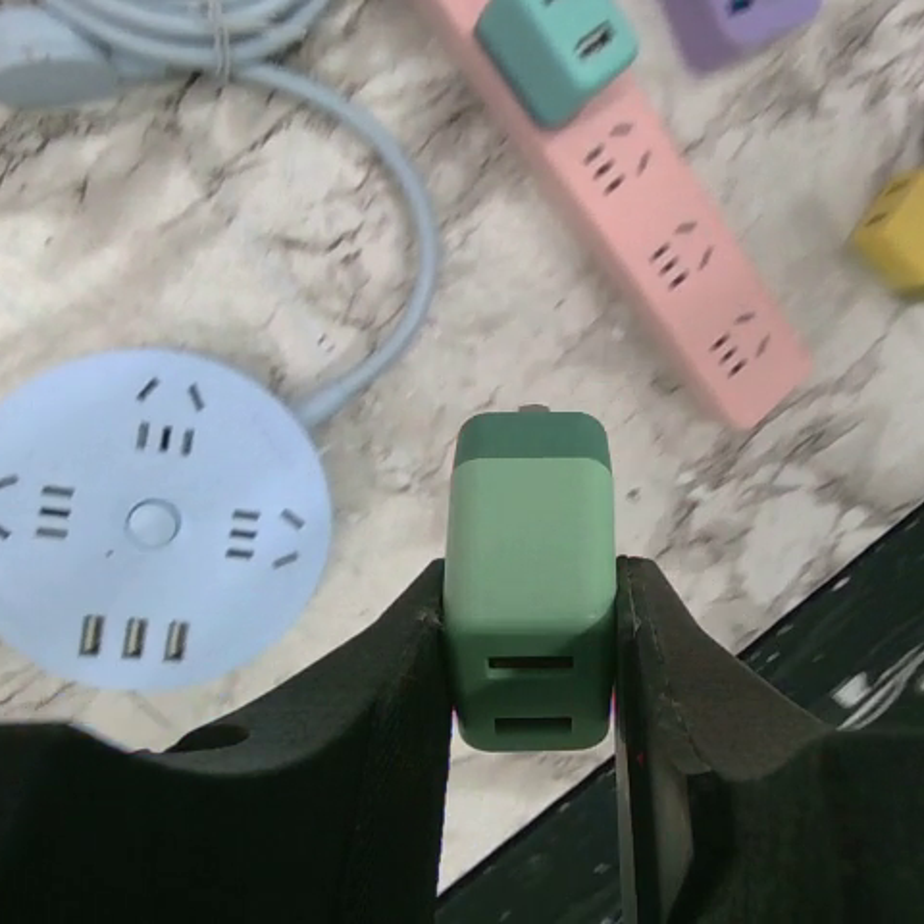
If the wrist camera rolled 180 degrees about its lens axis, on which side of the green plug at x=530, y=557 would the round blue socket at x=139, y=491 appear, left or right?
right
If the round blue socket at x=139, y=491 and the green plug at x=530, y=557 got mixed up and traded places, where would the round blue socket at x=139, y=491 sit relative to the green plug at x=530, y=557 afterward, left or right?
right
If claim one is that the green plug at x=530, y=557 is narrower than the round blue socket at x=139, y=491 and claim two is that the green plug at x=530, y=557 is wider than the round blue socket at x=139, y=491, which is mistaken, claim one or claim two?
claim two
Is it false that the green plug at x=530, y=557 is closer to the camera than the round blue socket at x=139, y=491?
no
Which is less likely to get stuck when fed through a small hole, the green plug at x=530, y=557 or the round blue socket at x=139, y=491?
the green plug
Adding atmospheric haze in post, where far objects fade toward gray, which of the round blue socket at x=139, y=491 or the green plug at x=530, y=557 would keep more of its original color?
the green plug
